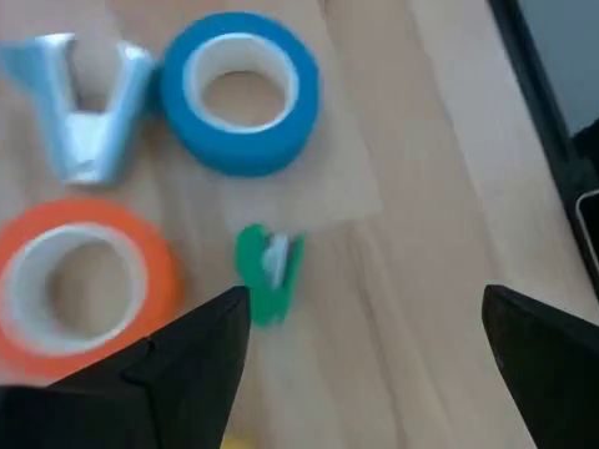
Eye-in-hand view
Is pixel (511, 187) more in the foreground than the pale blue staple remover at (84, 134)? Yes or no?
No.
Tell me the distance between the pale blue staple remover at (84, 134) and the orange-red tape roll at (75, 287). [millimetres] Number only.
57
which is nearer, the blue tape roll at (240, 90) or the small green staple remover at (268, 275)
small green staple remover
The small green staple remover at (268, 275) and pixel (511, 187): distance (millimetres)? Number only.
121
The orange-red tape roll at (75, 287) further away than pixel (501, 40)? Yes or no?
No.
What's the camera's distance to pixel (508, 307) (millimetres)? Number only.
89
How far is pixel (301, 208) located from the blue tape roll at (240, 90) (millimetres)? Number only.
59
How far is it from pixel (393, 289) over to pixel (501, 40) (millimetres)? Number only.
140
